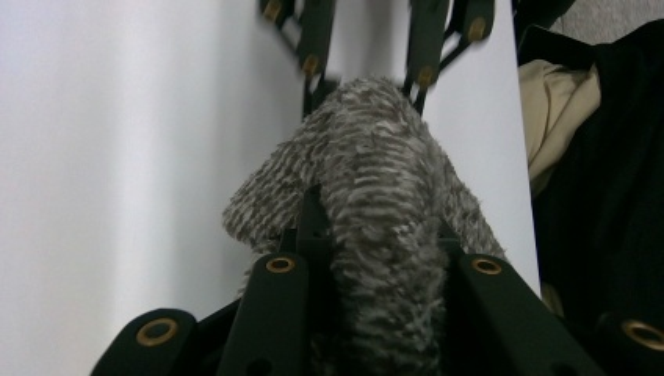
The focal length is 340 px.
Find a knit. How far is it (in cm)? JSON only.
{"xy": [376, 195], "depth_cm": 7.3}
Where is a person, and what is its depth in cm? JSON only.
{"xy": [602, 195], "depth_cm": 24.4}
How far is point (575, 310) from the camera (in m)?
0.255
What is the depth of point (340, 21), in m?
0.198
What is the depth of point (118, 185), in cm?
18.6
